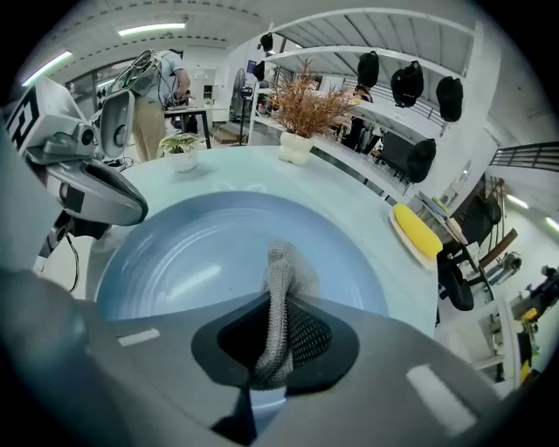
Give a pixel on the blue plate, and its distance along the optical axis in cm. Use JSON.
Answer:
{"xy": [175, 262], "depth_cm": 11.0}

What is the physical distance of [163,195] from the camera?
0.584ft

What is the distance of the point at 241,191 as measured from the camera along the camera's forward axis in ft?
0.522

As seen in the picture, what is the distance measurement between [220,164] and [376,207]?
40.3 centimetres

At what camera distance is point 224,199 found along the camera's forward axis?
0.505 ft

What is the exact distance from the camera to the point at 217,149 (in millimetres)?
335

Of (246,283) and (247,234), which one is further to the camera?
(247,234)

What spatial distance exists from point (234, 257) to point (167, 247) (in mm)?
73

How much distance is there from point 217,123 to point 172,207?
14.782 feet

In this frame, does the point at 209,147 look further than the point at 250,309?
Yes

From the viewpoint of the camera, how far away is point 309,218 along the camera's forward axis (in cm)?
16.5

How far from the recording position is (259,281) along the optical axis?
12.3 cm

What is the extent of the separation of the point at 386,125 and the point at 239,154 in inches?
55.73

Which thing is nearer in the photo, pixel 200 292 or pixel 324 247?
pixel 200 292

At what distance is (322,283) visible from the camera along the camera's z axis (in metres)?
0.130

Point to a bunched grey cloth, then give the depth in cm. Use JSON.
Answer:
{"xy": [280, 278], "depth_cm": 10.5}

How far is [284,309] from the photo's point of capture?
91 mm

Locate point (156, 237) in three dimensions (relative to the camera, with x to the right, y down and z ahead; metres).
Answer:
(-0.122, 0.011, 0.104)

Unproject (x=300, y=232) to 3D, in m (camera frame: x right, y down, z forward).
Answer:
(0.027, 0.009, 0.167)
